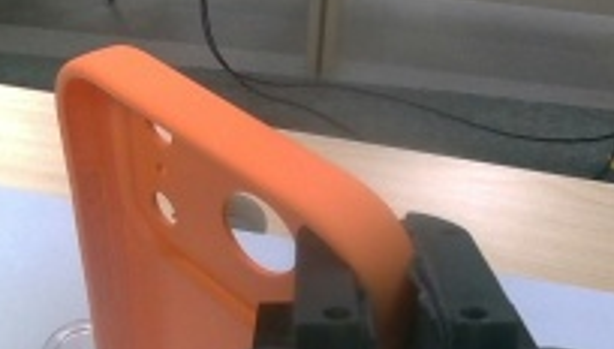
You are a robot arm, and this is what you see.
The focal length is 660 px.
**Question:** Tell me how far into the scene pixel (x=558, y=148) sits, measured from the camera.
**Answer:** Roughly 1.52 metres

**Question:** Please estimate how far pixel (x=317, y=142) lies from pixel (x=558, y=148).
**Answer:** Roughly 1.27 metres

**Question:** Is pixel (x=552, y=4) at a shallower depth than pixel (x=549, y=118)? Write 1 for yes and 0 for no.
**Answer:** 1

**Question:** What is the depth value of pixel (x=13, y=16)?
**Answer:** Roughly 1.76 metres

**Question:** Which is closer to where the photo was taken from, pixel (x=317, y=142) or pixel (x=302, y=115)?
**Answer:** Pixel (x=317, y=142)

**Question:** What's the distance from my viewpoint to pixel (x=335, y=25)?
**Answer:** Roughly 1.51 metres

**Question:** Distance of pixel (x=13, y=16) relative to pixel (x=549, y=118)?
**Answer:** Roughly 1.40 metres

